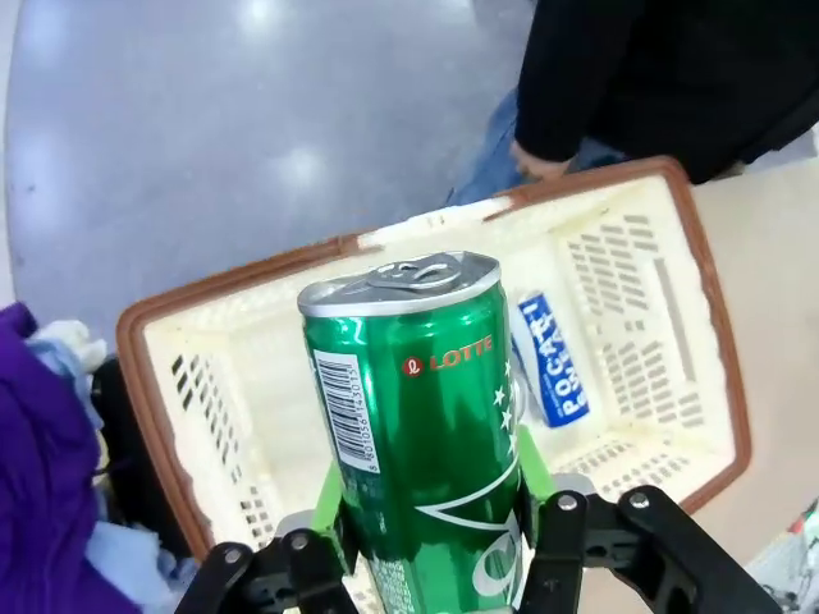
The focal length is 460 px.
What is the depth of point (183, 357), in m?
0.294
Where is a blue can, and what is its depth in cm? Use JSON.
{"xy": [550, 360], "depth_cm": 42.1}
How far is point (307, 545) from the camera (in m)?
0.095
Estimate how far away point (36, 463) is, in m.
0.539
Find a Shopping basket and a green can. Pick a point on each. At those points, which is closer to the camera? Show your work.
Shopping basket: at (666, 371), depth ≈ 36.5 cm
Green can: at (416, 424), depth ≈ 9.7 cm
Comparison: 9.7 < 36.5
Answer: green can
